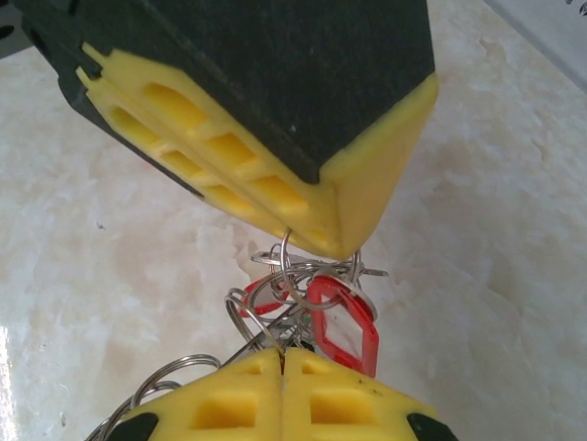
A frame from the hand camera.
The camera's distance to the surface at 508,4 comes out to 53.5cm.
As for the surface at 434,290 and the surface at 354,65, the farther away is the surface at 434,290.
The distance from the camera to the surface at 405,20 is 6.8cm.
The camera sees the surface at 286,198 at a depth of 7.4cm.
